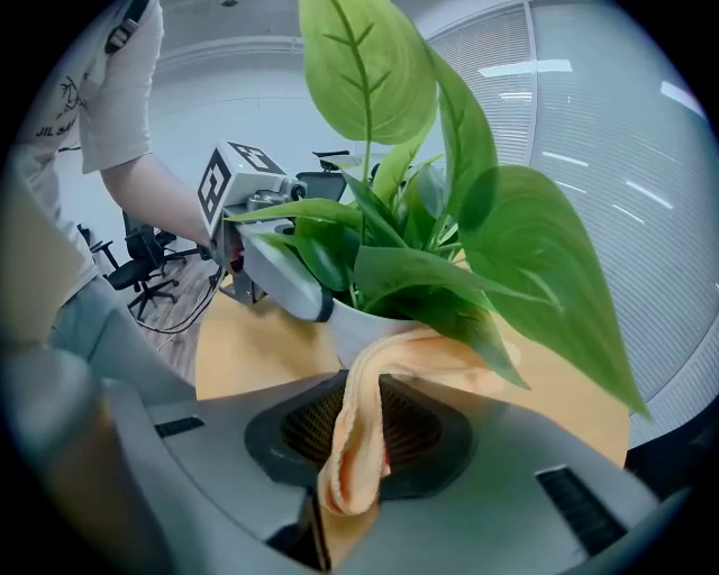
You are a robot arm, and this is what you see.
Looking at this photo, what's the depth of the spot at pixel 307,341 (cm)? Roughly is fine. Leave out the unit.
19
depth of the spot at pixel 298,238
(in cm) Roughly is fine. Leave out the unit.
10
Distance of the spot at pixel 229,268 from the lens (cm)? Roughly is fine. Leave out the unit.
13
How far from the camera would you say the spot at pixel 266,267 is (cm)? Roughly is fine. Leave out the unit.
10
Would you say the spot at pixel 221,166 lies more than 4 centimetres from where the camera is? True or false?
True.
